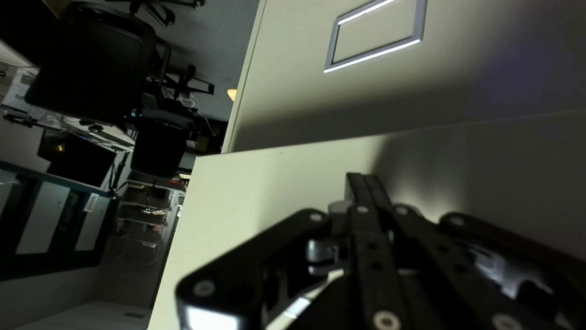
(1) Which one is deeper in the image, pixel (468, 226) or pixel (258, 63)?
Solution: pixel (258, 63)
(2) Who's farther from the camera here, pixel (420, 295) or pixel (309, 82)?
Solution: pixel (309, 82)
(3) Looking at this photo, is pixel (419, 106) farther from the camera than pixel (320, 279)?
Solution: yes
(4) Work out how far pixel (419, 106) is from pixel (309, 82). Report lengths in inches.
Solution: 4.4 in
(5) Depth to pixel (541, 245), please. Report lengths in inches.
Solution: 4.2 in
